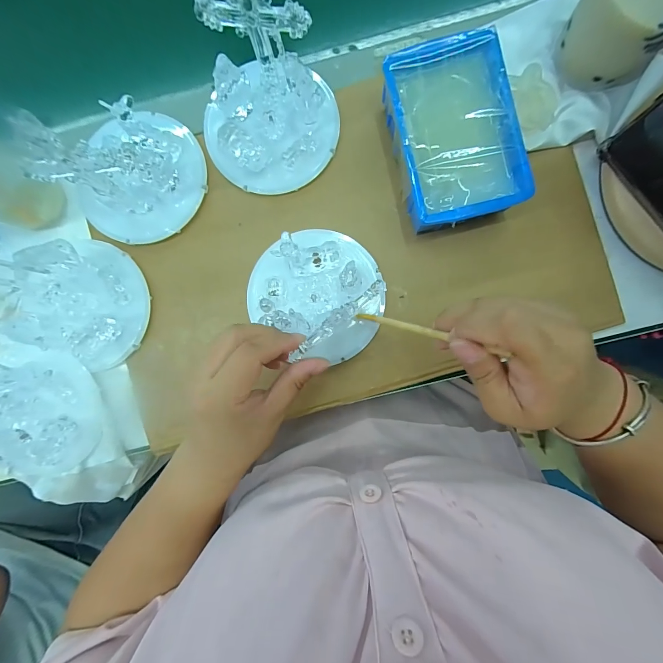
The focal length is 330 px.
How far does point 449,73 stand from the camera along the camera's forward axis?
0.891 feet

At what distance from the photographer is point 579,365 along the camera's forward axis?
166 mm

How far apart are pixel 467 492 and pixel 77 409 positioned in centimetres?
36.2

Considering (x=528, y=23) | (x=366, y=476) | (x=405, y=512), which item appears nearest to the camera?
(x=405, y=512)

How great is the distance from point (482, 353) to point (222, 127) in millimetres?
303

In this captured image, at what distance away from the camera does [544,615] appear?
15.9 centimetres

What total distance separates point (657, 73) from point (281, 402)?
0.394 metres

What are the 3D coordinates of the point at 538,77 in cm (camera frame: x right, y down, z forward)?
(18.7, -22.9, 29.7)

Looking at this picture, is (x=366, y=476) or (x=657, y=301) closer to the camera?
(x=366, y=476)

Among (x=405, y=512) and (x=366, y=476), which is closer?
(x=405, y=512)

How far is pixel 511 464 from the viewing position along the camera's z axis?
367mm

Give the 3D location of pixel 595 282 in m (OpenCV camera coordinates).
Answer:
(0.250, -0.046, 0.311)

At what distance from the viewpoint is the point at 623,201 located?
0.301 meters

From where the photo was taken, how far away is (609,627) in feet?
0.504

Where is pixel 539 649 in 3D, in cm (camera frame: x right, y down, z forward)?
(9.5, 14.5, 15.0)

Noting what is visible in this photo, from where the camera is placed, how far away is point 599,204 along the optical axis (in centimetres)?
31.6

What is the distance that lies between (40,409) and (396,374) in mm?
348

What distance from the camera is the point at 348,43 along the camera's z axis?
33.6 centimetres

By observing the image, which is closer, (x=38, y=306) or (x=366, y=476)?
(x=366, y=476)

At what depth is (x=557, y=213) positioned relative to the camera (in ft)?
1.025

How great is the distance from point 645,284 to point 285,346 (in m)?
0.352

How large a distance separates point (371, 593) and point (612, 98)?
466 millimetres

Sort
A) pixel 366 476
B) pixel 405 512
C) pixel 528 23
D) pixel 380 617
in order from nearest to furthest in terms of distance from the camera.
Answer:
pixel 380 617 → pixel 405 512 → pixel 366 476 → pixel 528 23
